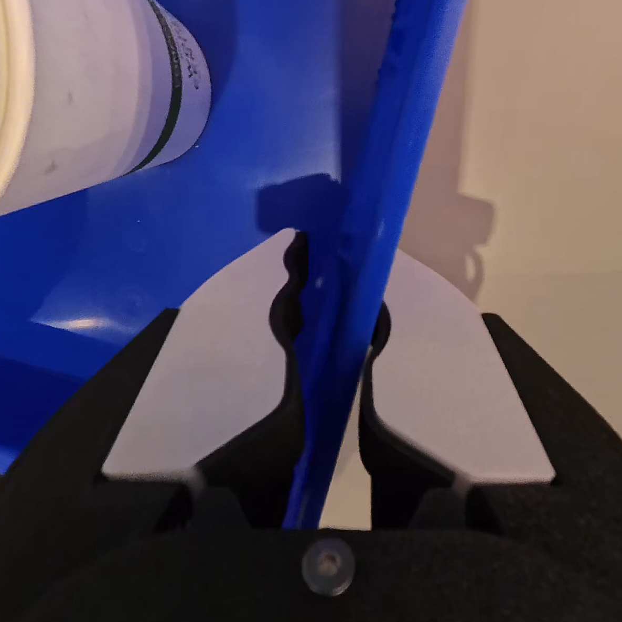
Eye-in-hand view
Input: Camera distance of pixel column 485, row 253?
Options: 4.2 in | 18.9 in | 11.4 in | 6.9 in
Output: 6.9 in
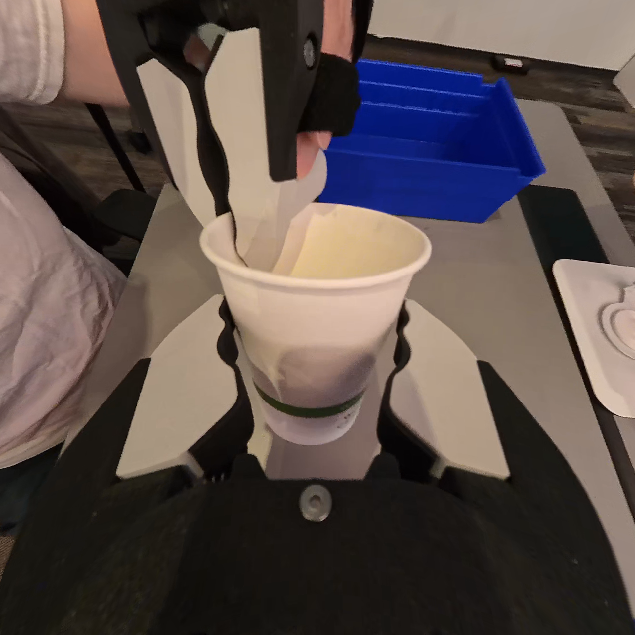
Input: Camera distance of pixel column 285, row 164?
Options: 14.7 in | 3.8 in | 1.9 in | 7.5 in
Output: 3.8 in
